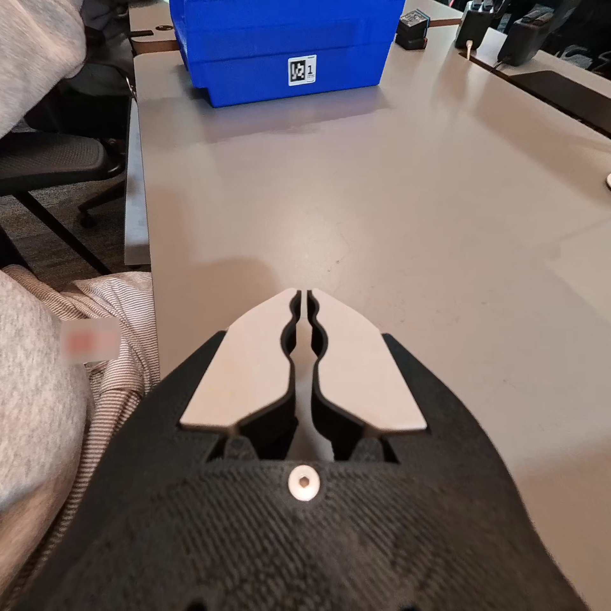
### Estimate how far from the lens the point at (104,456) is. Answer in mm. Format: JSON
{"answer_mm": 58}

### Find the depth of the point at (513,568). Answer in mm. Format: JSON
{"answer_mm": 41}

### Measure the point at (513,568) to the point at (104,456), straight line. Answer in mm. Format: JSON
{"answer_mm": 81}

### how far between the point at (149,115) and the point at (289,189)
Answer in mm. Format: JSON
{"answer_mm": 244}

### Estimate the distance between the camera and the point at (289,189). Answer in mm. Format: JSON
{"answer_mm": 273}

### Looking at this photo, what's the depth of the point at (149,115) in mm? Format: JSON
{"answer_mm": 345}

### Between the point at (557,107) and the point at (445,170), what's closest to the camera? Format: JSON
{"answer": "point at (445,170)"}

### distance camera the point at (118,413)
Answer in mm. Format: JSON
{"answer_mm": 213}

